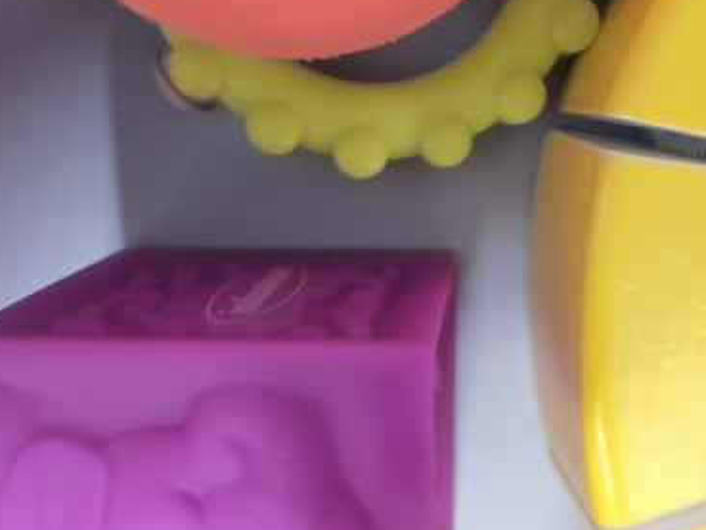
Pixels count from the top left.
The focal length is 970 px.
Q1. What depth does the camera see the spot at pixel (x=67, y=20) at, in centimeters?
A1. Approx. 14.7 cm.

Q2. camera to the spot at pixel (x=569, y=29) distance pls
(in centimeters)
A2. Approx. 12.9 cm.

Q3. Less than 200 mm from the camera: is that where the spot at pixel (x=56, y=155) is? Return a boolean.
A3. True

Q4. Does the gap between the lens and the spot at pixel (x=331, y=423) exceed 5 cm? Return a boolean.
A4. True

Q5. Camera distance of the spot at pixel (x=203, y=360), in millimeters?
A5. Approx. 110 mm.

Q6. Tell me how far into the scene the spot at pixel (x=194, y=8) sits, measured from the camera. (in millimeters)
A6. Approx. 93 mm.

